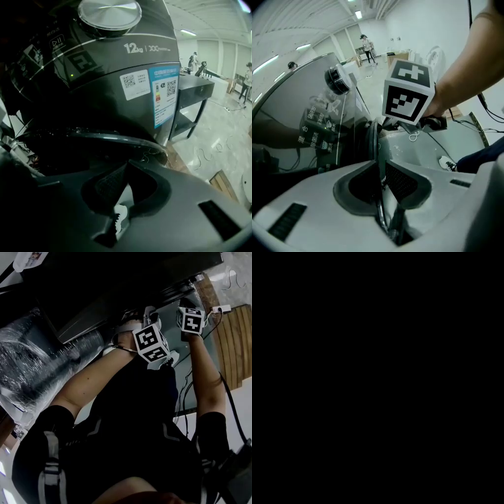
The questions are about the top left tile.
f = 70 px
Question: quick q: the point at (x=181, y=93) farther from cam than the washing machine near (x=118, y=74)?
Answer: Yep

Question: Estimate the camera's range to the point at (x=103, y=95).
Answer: 3.3 inches

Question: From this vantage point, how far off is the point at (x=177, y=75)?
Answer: 3.9 inches

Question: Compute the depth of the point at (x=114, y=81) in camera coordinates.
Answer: 3.1 inches

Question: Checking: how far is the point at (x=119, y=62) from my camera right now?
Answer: 2.7 inches

